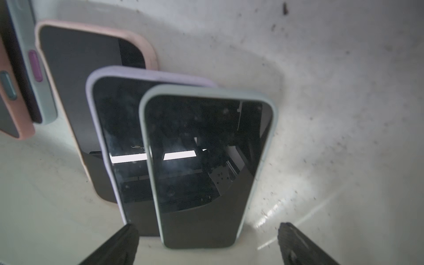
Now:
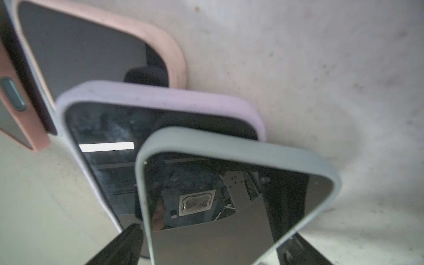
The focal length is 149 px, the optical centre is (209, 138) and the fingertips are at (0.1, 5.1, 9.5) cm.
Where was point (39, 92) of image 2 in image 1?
[30, 85]
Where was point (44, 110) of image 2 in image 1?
[32, 100]
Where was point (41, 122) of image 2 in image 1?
[28, 111]
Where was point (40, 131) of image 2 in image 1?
[27, 120]
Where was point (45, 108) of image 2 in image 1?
[34, 99]
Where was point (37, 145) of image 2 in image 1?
[24, 132]
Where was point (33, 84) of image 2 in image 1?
[26, 79]
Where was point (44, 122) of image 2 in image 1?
[31, 111]
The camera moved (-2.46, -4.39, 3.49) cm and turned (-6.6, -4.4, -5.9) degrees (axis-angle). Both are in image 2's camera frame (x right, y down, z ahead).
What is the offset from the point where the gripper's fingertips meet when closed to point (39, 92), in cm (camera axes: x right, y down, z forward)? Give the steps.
In image 1: (30, 85)
Lens distortion: small
Without the rotation = (30, 85) rotated by (6.6, 4.4, 5.9) degrees = (54, 53)
Shift in y = 53 - 92 = -39 px
Pixels from centre = 53 - 138 = -85 px
Depth = (focal length · move down - pixels from centre · move ahead) / shift = (149 · (-4.39) - (-85) · 3.49) / (-39) = (-654.11 - (-296.65)) / (-39) = -357.46 / (-39) = 9.2 cm
Right of the camera = (x - centre x) · depth / focal length = (39 - 209) · 9.2 / 149 = -10.5 cm
Down from the camera = (y - centre y) · depth / focal length = (92 - 138) · 9.2 / 149 = -2.8 cm
Offset = (right, down, depth) - fingertips = (-10.5, -2.8, 9.2) - (0.1, 5.1, 9.5) = (-10.6, -7.9, -0.3) cm
If I closed now, would that point be between the fingertips? no
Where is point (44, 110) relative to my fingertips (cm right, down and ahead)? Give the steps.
In image 1: (32, 100)
Lens distortion: small
Without the rotation = (32, 100) rotated by (6.6, 4.4, 5.9) degrees = (56, 68)
Shift in y = 68 - 110 = -42 px
Pixels from centre = 68 - 138 = -70 px
Depth = (focal length · move down - pixels from centre · move ahead) / shift = (149 · (-4.39) - (-70) · 3.49) / (-42) = (-654.11 - (-244.3)) / (-42) = -409.81 / (-42) = 9.8 cm
Right of the camera = (x - centre x) · depth / focal length = (44 - 209) · 9.8 / 149 = -10.9 cm
Down from the camera = (y - centre y) · depth / focal length = (110 - 138) · 9.8 / 149 = -1.8 cm
Offset = (right, down, depth) - fingertips = (-10.9, -1.8, 9.8) - (0.1, 5.1, 9.5) = (-11.0, -6.9, 0.3) cm
If I closed now, would that point be between the fingertips? no
